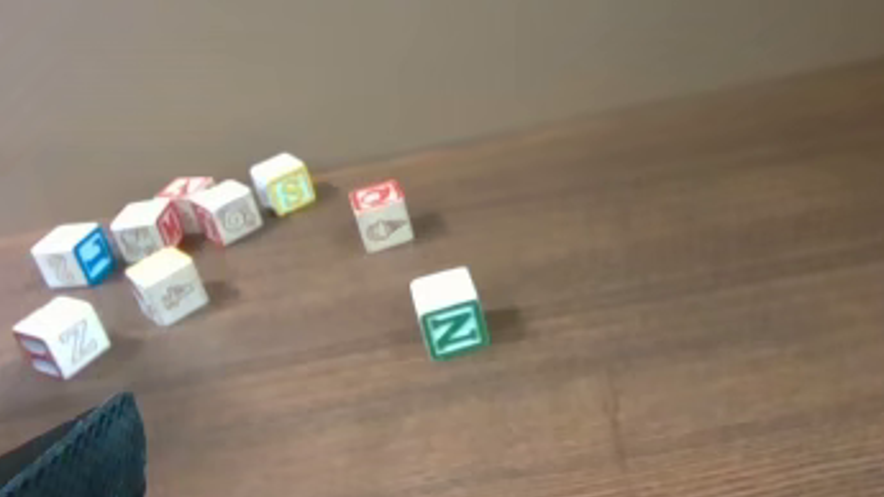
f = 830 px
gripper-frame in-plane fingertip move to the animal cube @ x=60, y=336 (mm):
left by 257, down by 201
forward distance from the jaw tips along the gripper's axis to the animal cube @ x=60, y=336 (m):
0.28
